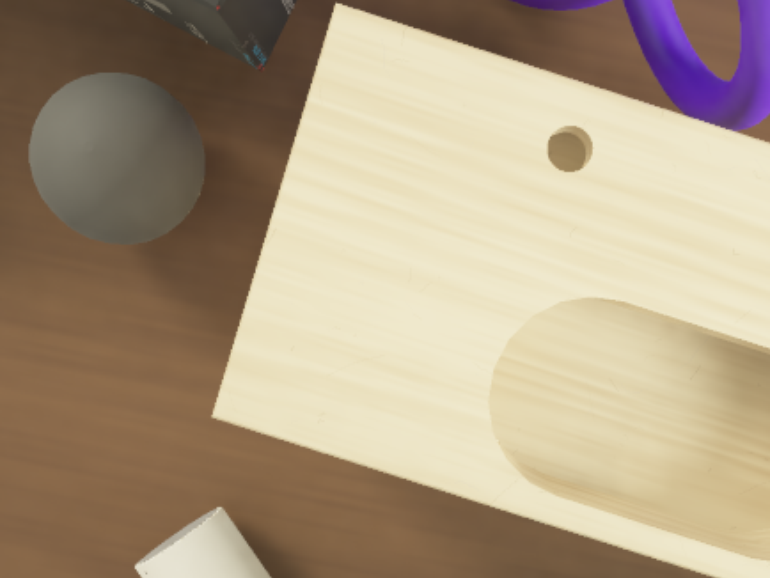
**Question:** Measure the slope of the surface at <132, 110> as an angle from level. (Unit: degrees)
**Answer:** 38 degrees

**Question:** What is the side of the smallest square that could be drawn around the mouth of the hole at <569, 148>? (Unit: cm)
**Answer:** 0.8 centimeters

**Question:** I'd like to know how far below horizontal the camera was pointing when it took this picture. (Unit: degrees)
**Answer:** 87 degrees

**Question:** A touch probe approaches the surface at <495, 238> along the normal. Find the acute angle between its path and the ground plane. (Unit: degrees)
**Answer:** 90 degrees

